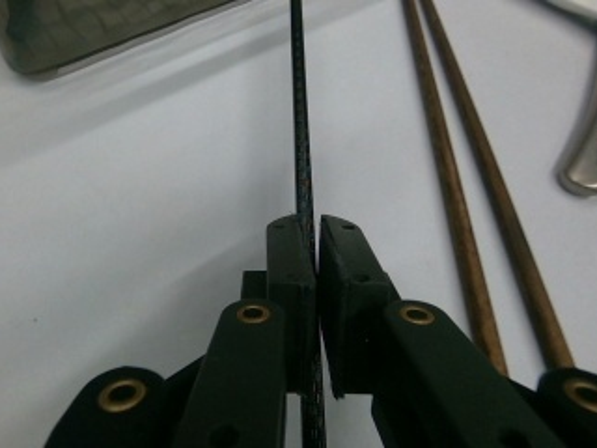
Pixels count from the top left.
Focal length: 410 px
Q1. Which is further into the scene, pixel (415, 312) or pixel (465, 219)?
A1. Pixel (465, 219)

Q2. How far off is pixel (213, 90) from whoever took this picture in cm?
A2. 16.3 centimeters

Q3. From where this photo was taken, how far away is the black chopstick at (301, 120) in cm?
A3. 12.6 centimeters

Q4. Depth reading at pixel (314, 394) in cm?
A4. 8.4 centimeters

